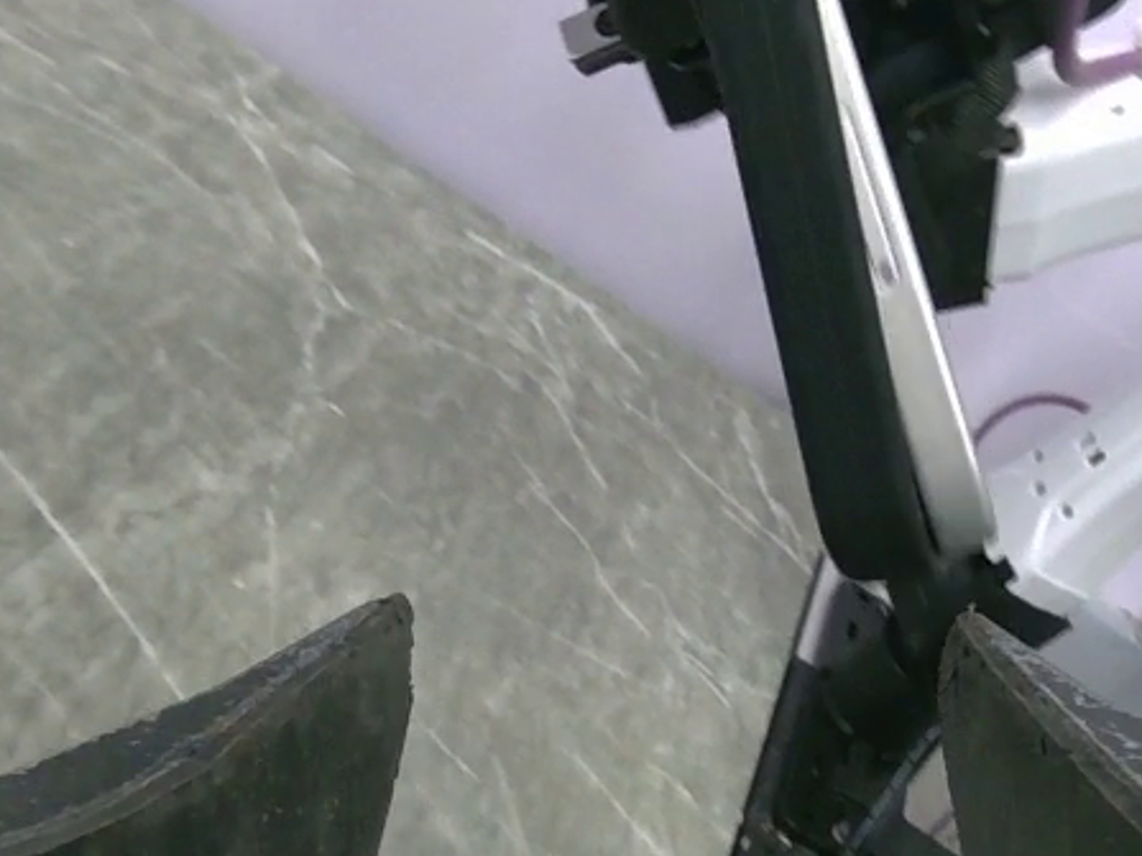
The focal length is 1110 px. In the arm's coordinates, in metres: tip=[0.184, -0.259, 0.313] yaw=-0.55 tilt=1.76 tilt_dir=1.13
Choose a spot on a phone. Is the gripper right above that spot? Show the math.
Phone: at (844, 313)
Spot straight below the gripper: (675, 629)
Error right in the picture ~ -0.005 m (as if seen from straight overhead; perspective puts the point's pixel right of the landing spot)
Error up in the picture ~ 0.003 m
Picture right, in the arm's axes = (cos(yaw), sin(yaw)) = (cos(-0.55), sin(-0.55)) = (0.853, -0.523)
Picture up, in the arm's axes = (-sin(yaw), cos(yaw)) = (0.523, 0.853)
Move = error right * picture right + error up * picture up = -0.005 * (0.853, -0.523) + 0.003 * (0.523, 0.853) = (-0.003, 0.005) m
New position = tip + move = (0.184, -0.259) + (-0.003, 0.005) = (0.181, -0.254) m
Length of the move = sqrt((-0.003)**2 + 0.005**2) = 0.006 m
Lined up (within 0.02 m)? 0.006 < 0.02, so yes
